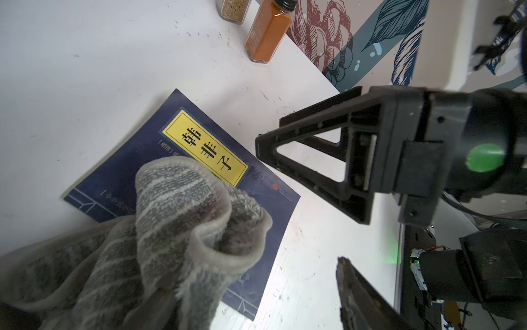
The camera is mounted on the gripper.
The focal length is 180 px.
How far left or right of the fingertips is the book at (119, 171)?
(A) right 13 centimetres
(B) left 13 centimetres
B
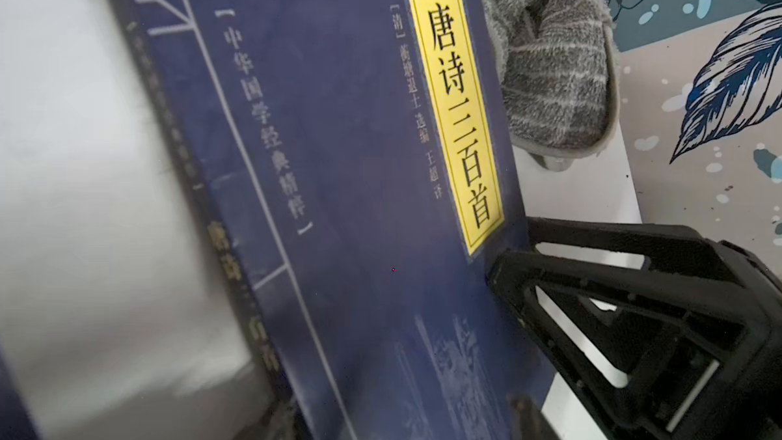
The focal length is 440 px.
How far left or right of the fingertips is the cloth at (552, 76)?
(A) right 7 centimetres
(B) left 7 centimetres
A
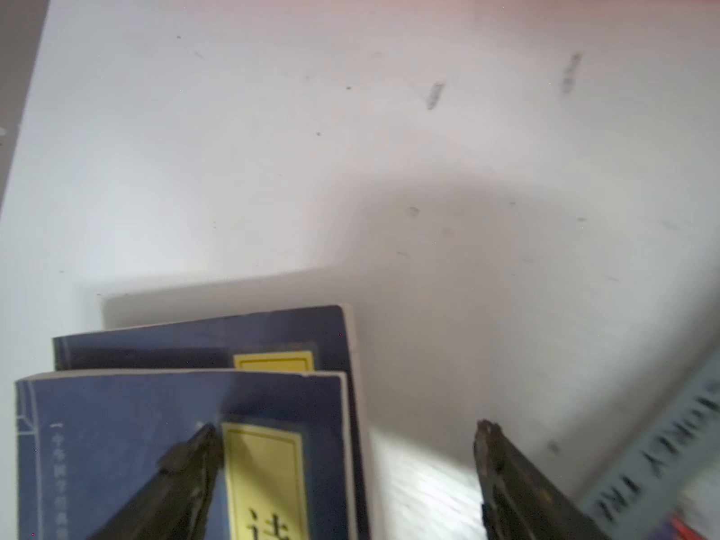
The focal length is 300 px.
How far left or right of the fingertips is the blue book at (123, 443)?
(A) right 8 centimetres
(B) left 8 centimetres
B
